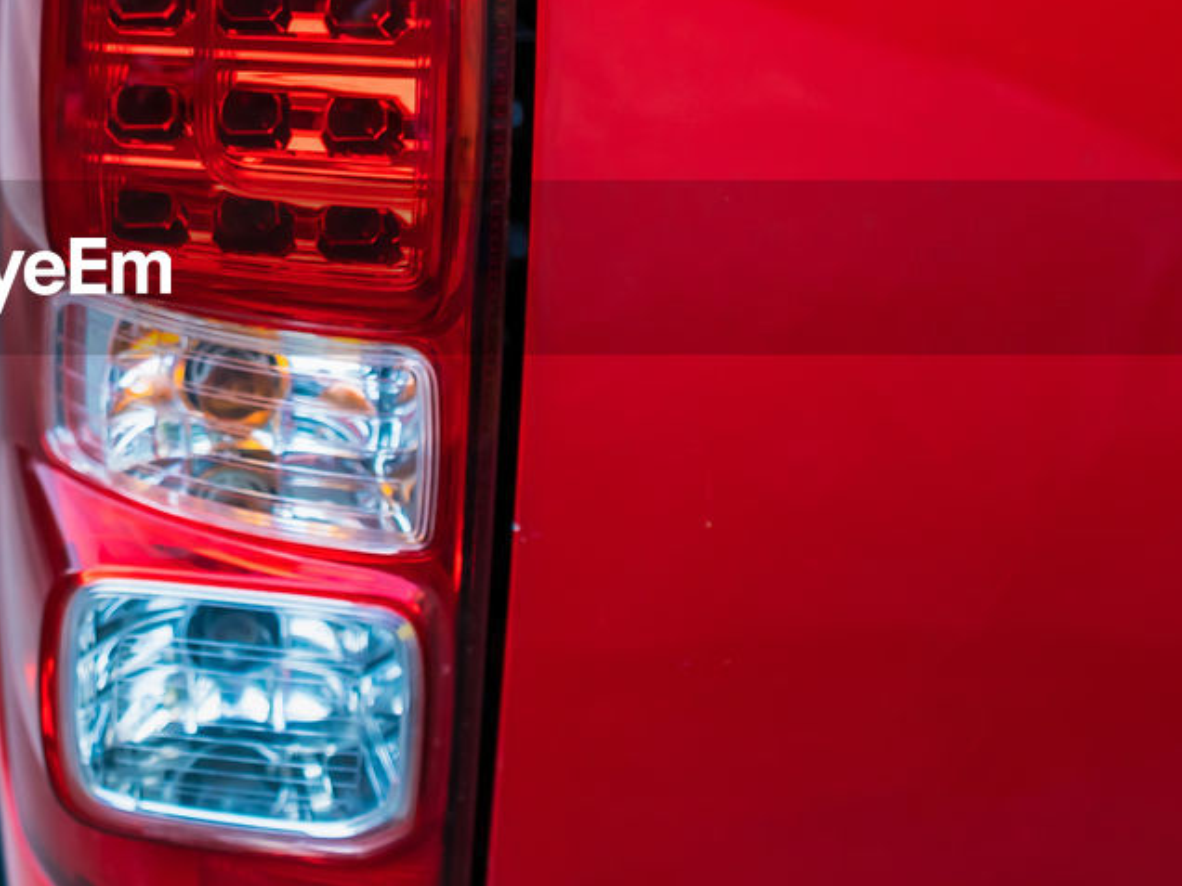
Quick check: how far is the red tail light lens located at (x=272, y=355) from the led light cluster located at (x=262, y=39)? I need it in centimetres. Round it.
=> 11 centimetres
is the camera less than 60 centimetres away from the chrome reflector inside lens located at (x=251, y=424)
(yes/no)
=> no
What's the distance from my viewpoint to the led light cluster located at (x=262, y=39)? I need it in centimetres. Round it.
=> 91 centimetres
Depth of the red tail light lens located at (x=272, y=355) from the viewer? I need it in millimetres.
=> 943 millimetres
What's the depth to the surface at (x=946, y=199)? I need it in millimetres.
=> 889 millimetres
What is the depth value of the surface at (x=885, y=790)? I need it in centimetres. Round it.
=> 95 centimetres
